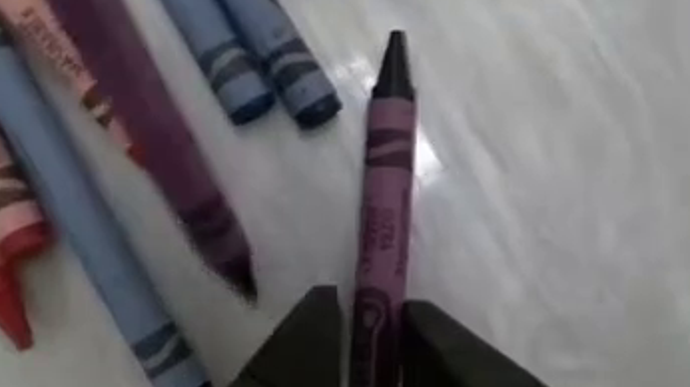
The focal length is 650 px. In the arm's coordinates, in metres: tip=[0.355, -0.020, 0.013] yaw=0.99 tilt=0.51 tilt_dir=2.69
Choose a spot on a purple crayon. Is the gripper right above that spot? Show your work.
Purple crayon: pixel (377, 204)
Where the gripper would land: (372, 327)
Gap right in the picture ≈ 0.000 m
Gap up in the picture ≈ 0.019 m
Picture right, in the arm's axes = (cos(yaw), sin(yaw)) = (cos(0.99), sin(0.99)) = (0.549, 0.836)
Picture up, in the arm's axes = (-sin(yaw), cos(yaw)) = (-0.836, 0.549)
Move = gap right × picture right + gap up × picture up = 0.000 × (0.549, 0.836) + 0.019 × (-0.836, 0.549) = (-0.016, 0.010) m
Target = tip + move = (0.355, -0.020) + (-0.016, 0.010) = (0.339, -0.010) m
Length of the move = √((-0.016)² + 0.010²) = 0.019 m
Lined up (within 0.02 m)? 0.019 < 0.02, so yes
